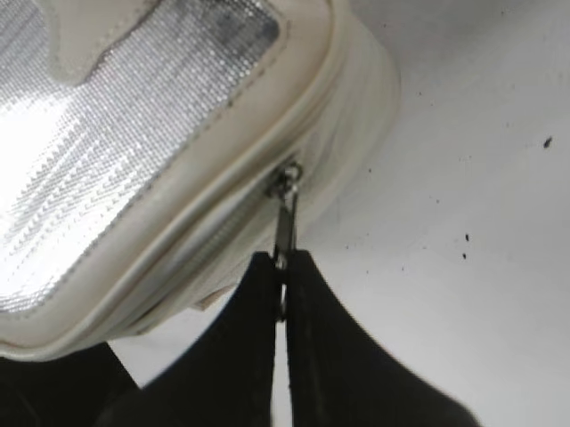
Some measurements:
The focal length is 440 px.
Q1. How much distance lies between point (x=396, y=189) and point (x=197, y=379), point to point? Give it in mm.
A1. Somewhere around 145 millimetres.

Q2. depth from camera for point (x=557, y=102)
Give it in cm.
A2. It's 17.2 centimetres away.

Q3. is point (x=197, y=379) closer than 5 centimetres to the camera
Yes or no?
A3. no

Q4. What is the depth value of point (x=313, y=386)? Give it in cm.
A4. Its depth is about 6.3 centimetres.

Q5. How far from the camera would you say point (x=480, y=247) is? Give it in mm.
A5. Estimated at 183 millimetres.

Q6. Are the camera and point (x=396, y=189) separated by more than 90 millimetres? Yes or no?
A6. yes

